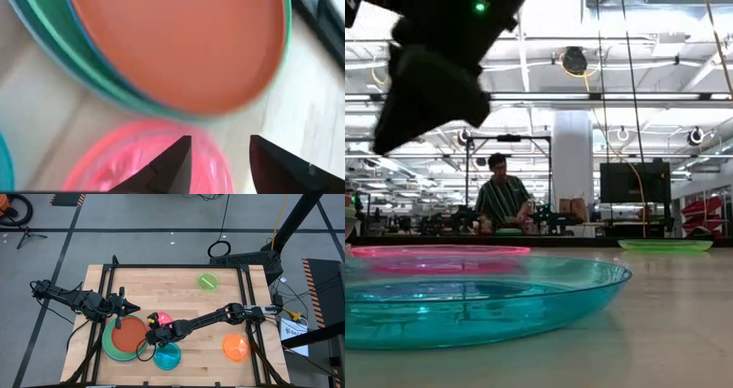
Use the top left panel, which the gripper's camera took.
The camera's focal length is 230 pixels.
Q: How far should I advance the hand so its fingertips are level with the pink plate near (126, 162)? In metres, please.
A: 0.052 m
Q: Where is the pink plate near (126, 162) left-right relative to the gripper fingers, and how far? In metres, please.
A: left 0.064 m
